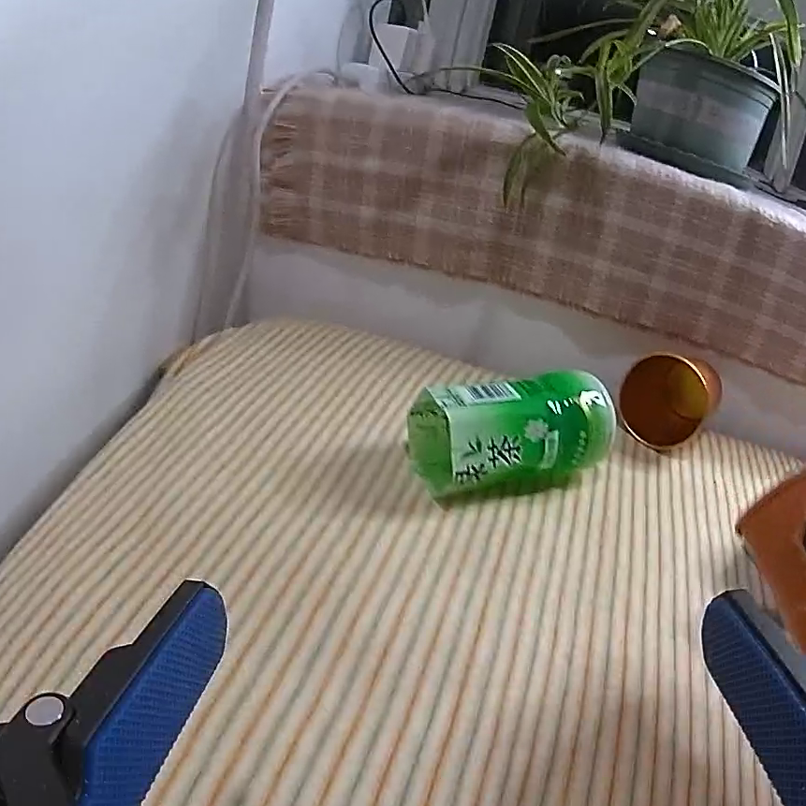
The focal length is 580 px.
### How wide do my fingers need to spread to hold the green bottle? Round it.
6 centimeters

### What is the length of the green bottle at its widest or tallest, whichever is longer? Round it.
13 centimeters

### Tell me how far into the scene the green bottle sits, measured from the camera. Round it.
33 centimeters

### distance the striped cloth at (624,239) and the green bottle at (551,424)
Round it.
19 centimeters

